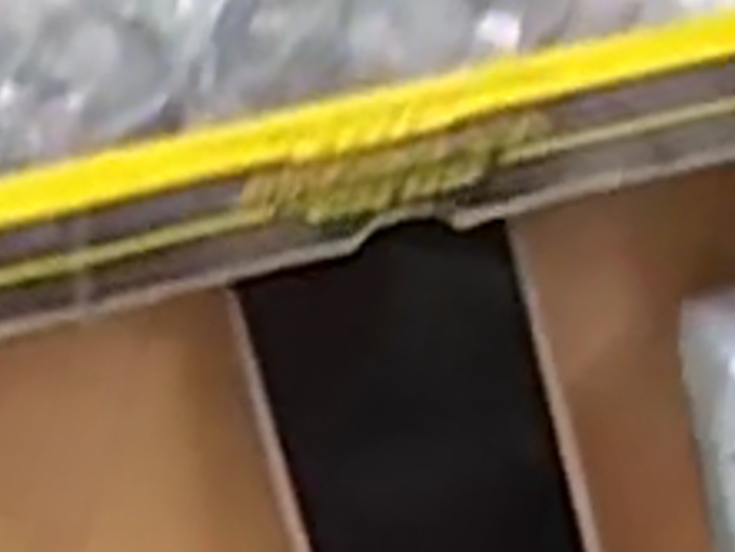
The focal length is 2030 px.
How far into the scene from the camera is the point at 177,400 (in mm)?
584

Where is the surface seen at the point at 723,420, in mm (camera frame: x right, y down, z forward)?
(96, 39, 543)

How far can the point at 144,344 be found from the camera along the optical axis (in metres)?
0.58

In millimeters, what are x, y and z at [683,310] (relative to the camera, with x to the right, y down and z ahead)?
(88, 10, 564)

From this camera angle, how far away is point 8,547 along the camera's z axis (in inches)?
22.41

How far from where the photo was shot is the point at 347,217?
0.47m

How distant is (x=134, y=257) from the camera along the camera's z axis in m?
0.48

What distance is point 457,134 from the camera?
19.73 inches

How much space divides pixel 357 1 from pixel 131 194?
0.626ft

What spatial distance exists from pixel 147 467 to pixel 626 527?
154 mm

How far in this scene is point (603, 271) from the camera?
577 millimetres

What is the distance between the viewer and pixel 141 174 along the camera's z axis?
51.7 centimetres

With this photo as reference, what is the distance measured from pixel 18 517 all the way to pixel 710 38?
0.23 metres

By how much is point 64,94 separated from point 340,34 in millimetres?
93

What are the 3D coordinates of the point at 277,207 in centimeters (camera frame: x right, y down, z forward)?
(-2.1, -1.6, 48.4)

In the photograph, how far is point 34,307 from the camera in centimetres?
47.1
